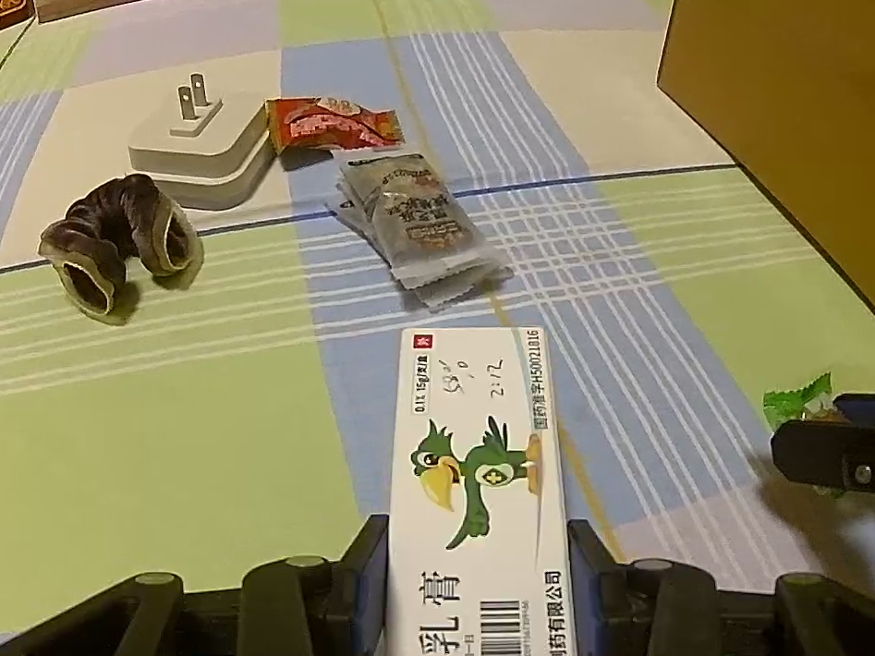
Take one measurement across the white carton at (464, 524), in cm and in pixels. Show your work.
Actual span ≈ 3.7 cm
Edges: (391, 524), (565, 524)
Apparent span = 565 − 391 = 174 px
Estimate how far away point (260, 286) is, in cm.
26.4
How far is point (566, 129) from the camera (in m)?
0.356
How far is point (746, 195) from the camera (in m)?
0.338
